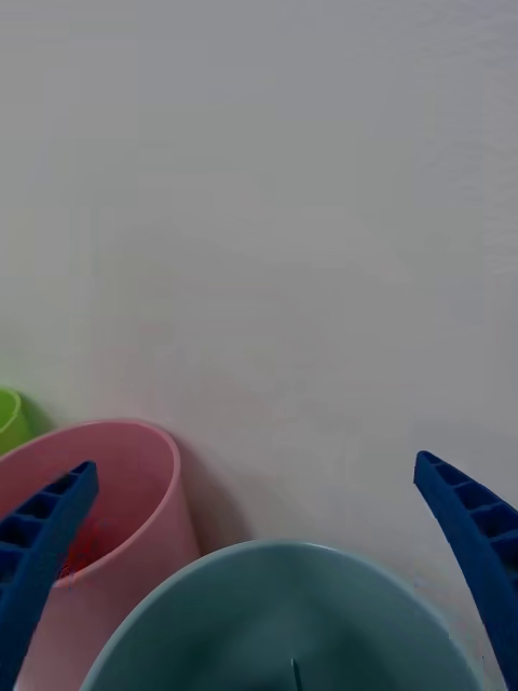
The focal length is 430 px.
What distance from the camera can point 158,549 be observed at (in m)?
0.27

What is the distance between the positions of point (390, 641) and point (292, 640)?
0.07 metres

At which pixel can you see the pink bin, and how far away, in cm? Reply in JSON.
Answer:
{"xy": [107, 507], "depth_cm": 39.0}

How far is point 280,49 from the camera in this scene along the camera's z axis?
0.19 metres

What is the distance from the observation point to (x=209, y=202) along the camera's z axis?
9.44 inches

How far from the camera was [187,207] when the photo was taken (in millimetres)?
249

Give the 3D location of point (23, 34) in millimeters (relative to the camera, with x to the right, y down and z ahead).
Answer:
(-137, -187, 249)

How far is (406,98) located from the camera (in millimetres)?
177

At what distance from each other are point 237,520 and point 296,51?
0.33 m

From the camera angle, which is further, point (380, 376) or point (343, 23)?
point (380, 376)

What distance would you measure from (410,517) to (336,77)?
0.830 ft

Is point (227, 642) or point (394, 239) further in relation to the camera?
point (227, 642)

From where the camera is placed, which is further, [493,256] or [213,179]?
[213,179]

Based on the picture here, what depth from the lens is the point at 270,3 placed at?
0.19 meters

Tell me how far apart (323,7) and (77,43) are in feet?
0.47

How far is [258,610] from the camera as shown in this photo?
0.811ft

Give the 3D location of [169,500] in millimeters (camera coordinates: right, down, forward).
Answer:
(-55, 99, 277)

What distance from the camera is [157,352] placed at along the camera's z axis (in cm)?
31.7
